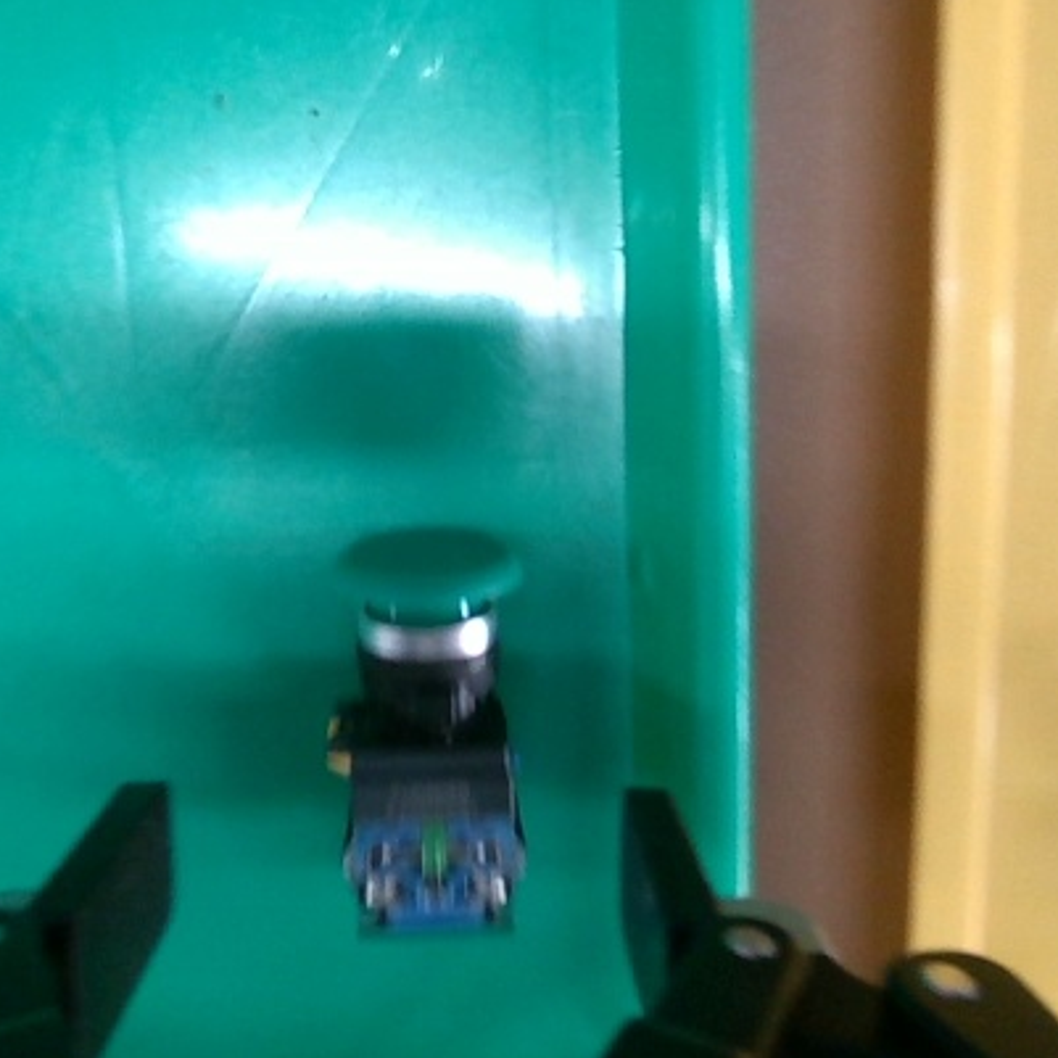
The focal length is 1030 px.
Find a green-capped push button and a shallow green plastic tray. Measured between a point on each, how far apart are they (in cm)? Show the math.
Green-capped push button: pixel (431, 576), depth ≈ 21.7 cm
Shallow green plastic tray: pixel (138, 215), depth ≈ 21.3 cm
Offset in the image plane ≈ 9.8 cm
Depth offset = 21.7 - 21.3 = 0.4 cm
Straight-line distance = sqrt(offset in the image plane^2 + depth offset^2) = sqrt(9.8^2 + 0.4^2) = 9.8 cm
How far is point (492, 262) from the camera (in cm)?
21.8
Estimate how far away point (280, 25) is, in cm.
20.9
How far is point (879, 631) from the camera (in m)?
0.23
